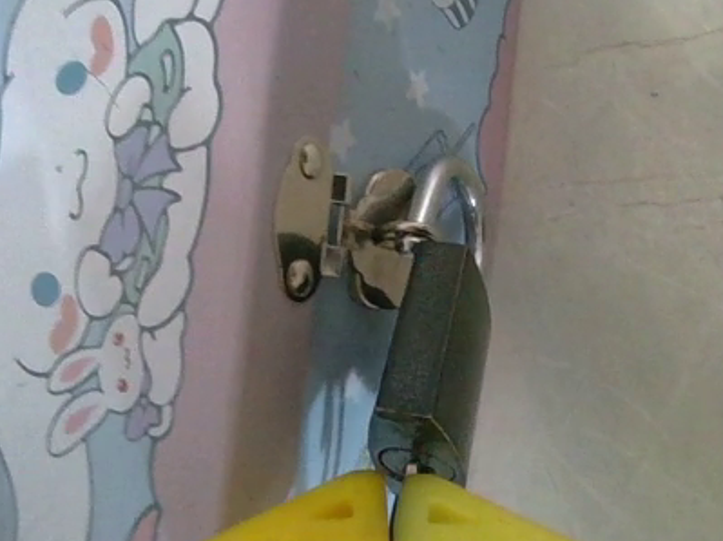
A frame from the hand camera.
<question>Depth to the hasp, please.</question>
<answer>Maybe 0.101 meters.</answer>
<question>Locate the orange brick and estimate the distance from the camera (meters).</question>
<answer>No orange brick in view, so I can't say.</answer>
